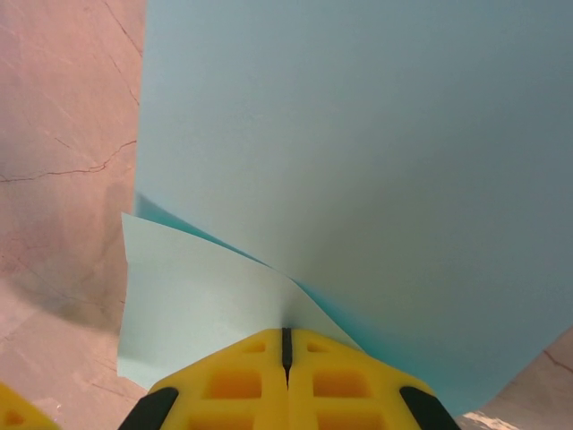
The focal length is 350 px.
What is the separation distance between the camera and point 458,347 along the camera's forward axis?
0.237 ft

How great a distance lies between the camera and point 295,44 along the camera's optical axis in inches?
2.57

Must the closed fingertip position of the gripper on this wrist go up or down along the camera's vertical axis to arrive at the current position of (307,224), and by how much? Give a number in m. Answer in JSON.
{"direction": "up", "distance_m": 0.033}

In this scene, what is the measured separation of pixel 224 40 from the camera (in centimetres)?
7.2

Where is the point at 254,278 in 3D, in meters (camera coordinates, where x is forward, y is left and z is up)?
(0.090, 0.007, -0.016)

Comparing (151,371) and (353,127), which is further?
(151,371)

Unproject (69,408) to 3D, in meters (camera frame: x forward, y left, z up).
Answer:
(0.191, 0.117, -0.106)

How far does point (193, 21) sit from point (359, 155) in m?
0.045

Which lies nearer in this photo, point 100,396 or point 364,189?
point 364,189

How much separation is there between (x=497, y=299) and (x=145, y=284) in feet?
0.314

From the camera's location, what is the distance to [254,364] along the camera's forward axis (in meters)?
0.072

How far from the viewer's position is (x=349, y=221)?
0.241ft

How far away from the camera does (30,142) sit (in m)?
0.117

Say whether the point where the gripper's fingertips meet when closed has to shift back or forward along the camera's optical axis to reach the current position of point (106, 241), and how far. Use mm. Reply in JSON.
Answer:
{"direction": "forward", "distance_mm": 24}

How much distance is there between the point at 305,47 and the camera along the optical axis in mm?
65

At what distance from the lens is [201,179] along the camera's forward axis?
0.288 feet

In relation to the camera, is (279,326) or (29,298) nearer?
(279,326)

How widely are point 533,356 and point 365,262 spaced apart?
0.116 ft

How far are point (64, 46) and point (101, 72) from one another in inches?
0.55

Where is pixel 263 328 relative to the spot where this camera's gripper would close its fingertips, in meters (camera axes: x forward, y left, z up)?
(0.002, 0.007, 0.005)

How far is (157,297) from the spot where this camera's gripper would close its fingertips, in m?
0.046

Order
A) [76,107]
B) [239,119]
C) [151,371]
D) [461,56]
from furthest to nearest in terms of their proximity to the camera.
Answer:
[151,371] > [76,107] > [239,119] > [461,56]

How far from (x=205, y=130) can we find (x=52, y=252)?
9.7 cm

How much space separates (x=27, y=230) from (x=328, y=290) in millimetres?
127

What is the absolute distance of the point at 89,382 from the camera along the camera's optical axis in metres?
0.166

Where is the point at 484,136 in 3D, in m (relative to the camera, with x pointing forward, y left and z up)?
(0.057, -0.033, 0.013)

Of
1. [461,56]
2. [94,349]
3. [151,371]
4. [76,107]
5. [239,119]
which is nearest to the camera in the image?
[461,56]
